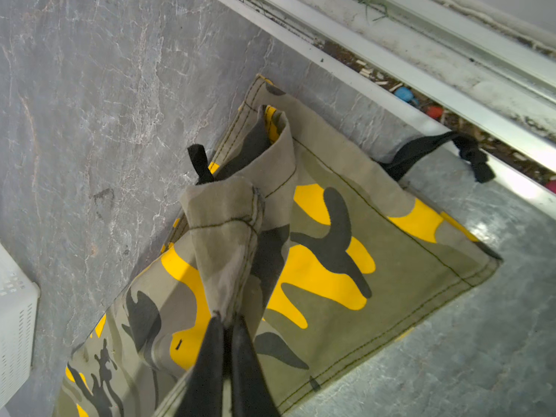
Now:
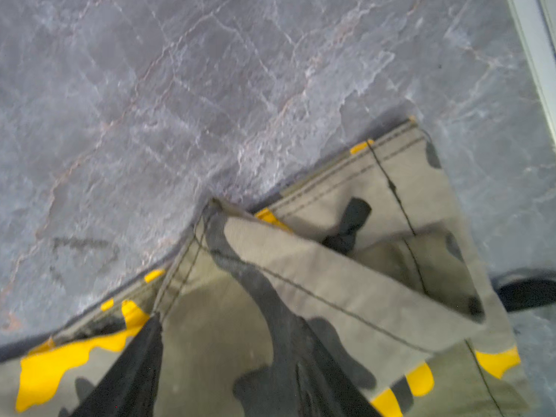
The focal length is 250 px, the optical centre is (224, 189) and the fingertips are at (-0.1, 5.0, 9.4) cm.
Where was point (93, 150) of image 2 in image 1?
[93, 147]
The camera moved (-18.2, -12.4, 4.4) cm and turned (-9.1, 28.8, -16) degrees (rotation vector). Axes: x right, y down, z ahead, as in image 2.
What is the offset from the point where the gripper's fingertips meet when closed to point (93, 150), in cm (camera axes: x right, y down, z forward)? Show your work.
In image 1: (93, 147)
Lens distortion: small
With the camera's turn undone = (93, 147) rotated by (9.1, -28.8, 16) degrees = (-131, -20)
Shift in x = -131 - 93 = -224 px
Pixels from centre = -131 - 224 = -355 px
Depth = (focal length × move right - pixels from centre × move ahead) / shift = (250 × (-18.2) - (-355) × 4.4) / (-224) = (-4550 - (-1562)) / (-224) = -2988 / (-224) = 13.3 cm
Right of the camera ≈ -7.0 cm
Down from the camera ≈ -1.9 cm
From the fingertips = (right, down, depth) - fingertips = (-7.0, -1.9, 13.3) - (-0.1, 5.0, 9.4) = (-6.9, -6.9, 3.9) cm
Would the fingertips close on that exact spot? no
